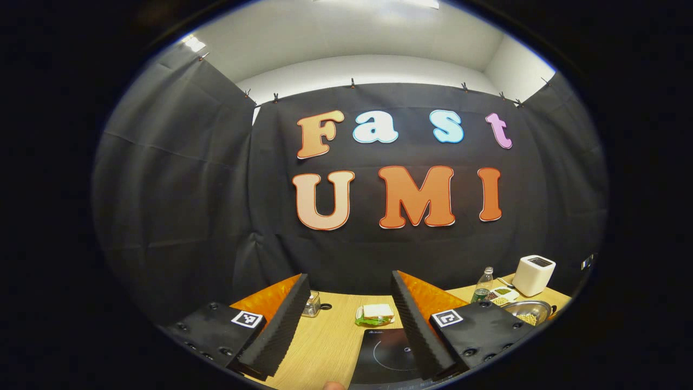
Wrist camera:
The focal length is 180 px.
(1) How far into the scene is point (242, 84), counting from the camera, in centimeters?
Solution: Somewhere near 223.1 centimeters.
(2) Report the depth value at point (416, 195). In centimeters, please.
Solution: The depth is 74.6 centimeters.
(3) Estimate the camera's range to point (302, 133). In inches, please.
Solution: Estimated at 38.8 inches.
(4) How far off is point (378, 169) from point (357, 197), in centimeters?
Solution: The distance is about 18.6 centimeters.
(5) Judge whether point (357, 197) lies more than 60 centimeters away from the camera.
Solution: Yes
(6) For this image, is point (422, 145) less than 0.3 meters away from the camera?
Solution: No
